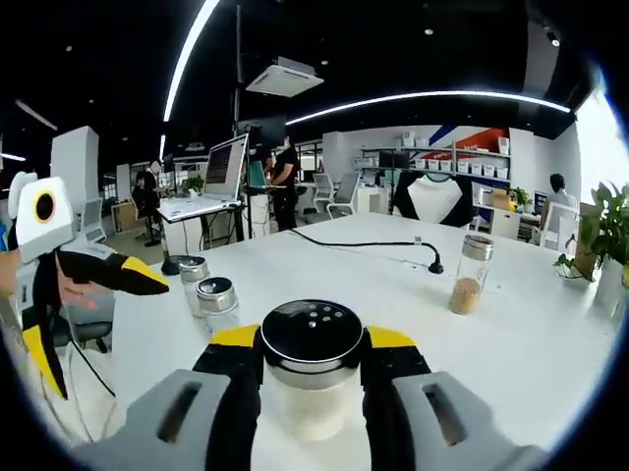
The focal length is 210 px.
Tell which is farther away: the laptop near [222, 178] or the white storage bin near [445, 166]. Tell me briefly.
Looks like the white storage bin.
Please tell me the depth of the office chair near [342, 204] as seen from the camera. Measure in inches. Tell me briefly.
About 82.6 in from the camera.
